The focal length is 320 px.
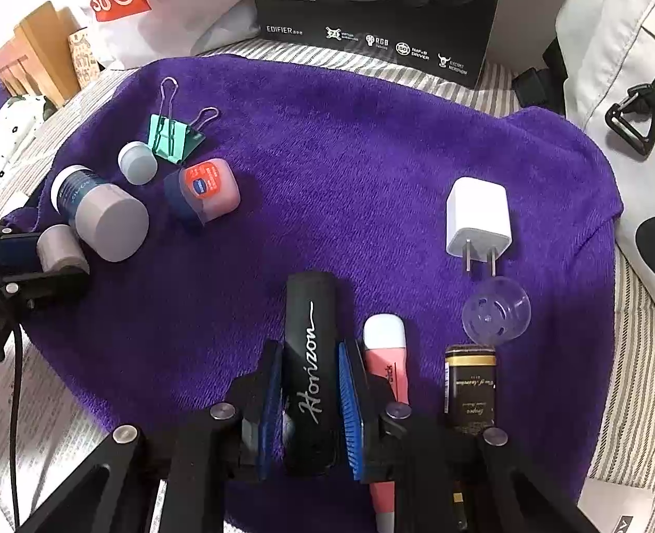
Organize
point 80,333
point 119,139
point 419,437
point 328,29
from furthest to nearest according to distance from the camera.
1. point 328,29
2. point 119,139
3. point 80,333
4. point 419,437

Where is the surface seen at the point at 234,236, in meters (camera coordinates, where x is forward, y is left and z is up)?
(0.154, 0.046, 0.015)

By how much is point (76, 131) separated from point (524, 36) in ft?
1.31

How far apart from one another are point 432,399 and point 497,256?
7.0cm

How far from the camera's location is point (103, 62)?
265mm

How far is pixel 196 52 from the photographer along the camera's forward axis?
25.3 cm

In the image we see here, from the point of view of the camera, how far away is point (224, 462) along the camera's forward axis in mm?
64

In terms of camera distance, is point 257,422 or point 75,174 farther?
point 75,174

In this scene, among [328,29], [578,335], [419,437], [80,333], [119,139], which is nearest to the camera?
[419,437]

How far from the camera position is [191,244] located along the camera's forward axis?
154 mm

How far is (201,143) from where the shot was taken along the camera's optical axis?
187 mm

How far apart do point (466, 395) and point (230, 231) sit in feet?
0.43

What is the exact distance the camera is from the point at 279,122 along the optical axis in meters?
0.19

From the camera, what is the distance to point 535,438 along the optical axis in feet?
0.33

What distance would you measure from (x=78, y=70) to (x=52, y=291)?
0.77m

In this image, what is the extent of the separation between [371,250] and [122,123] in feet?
0.66

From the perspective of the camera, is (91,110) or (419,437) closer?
(419,437)

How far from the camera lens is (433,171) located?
165 mm

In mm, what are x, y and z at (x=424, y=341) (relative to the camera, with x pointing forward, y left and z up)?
(129, -41, -31)

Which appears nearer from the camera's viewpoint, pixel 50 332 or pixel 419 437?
pixel 419 437

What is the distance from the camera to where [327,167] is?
17.1cm

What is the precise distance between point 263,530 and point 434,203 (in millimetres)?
166

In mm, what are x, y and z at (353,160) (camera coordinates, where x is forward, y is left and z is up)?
(172, -15, 59)
